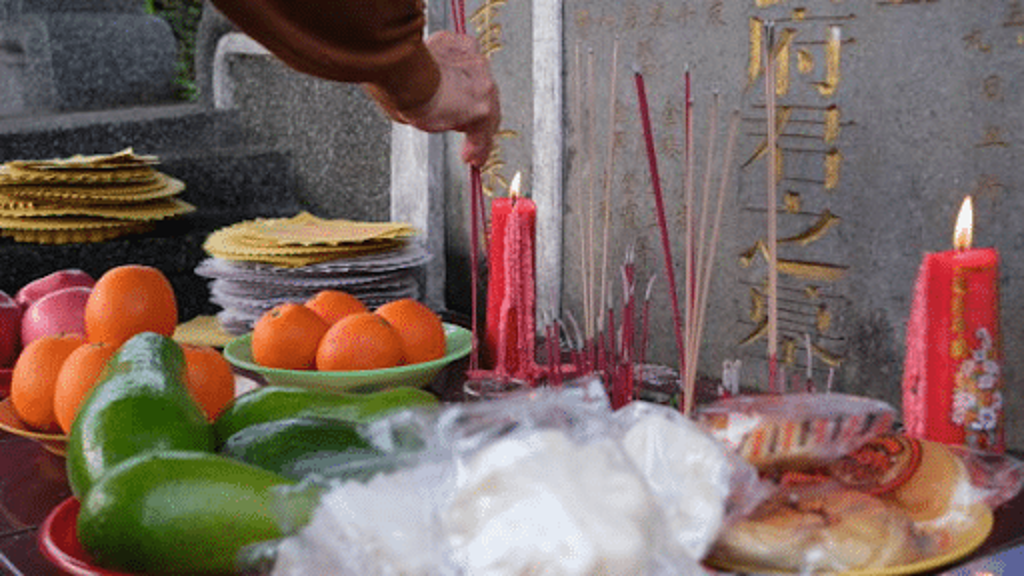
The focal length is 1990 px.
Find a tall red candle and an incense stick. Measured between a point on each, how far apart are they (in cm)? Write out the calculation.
Tall red candle: at (957, 347), depth ≈ 139.0 cm
Incense stick: at (773, 215), depth ≈ 135.5 cm
Difference in the image plane ≈ 16.2 cm
Depth difference = 139.0 − 135.5 = 3.5 cm
Total distance = √(difference in the image plane² + depth difference²) = √(16.2² + 3.5²) = 16.6 cm
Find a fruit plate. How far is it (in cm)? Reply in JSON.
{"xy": [355, 377], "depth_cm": 162.3}
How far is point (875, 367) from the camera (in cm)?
174.5
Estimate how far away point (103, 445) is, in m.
1.262
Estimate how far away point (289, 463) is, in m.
1.261
